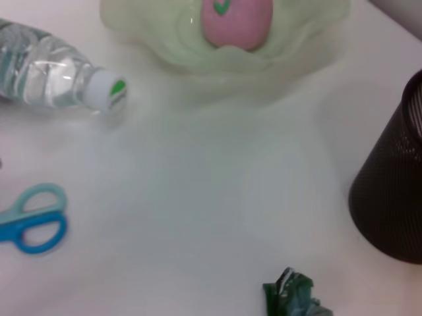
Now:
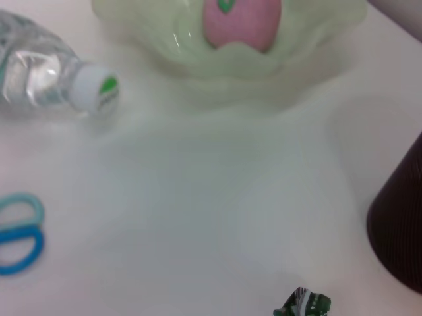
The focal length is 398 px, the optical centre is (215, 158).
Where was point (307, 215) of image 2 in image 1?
[296, 196]
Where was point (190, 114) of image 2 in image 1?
[192, 109]
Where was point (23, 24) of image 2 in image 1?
[41, 37]
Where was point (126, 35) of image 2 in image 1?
[132, 38]
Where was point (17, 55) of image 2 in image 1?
[36, 64]
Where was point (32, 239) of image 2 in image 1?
[57, 223]
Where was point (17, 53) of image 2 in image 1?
[36, 62]
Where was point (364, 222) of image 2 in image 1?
[347, 201]
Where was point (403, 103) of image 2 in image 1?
[386, 92]
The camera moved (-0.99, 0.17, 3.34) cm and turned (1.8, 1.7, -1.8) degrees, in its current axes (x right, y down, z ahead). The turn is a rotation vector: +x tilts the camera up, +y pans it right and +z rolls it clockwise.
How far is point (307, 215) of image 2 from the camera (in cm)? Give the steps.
Same point in image 1: (296, 196)
Lens distortion: small
Corrected for the turn = (296, 196) rotated by (-1.8, -1.7, 1.8) degrees = (283, 211)
Disparity in x = 283 - 307 = -24 px
Pixels from centre = 283 - 215 = 68 px
Depth = (focal length · move right - pixels from centre · move ahead) / disparity = (398 · (-0.99) - 68 · 3.34) / (-24) = (-394.02 - 227.12) / (-24) = -621.14 / (-24) = 25.9 cm
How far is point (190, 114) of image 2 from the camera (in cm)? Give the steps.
Same point in image 1: (192, 109)
Lens distortion: small
Corrected for the turn = (192, 109) rotated by (-1.8, -1.7, 1.8) degrees = (182, 121)
Disparity in x = 182 - 190 = -8 px, too small to triangulate
Depth ≈ 30.3 cm
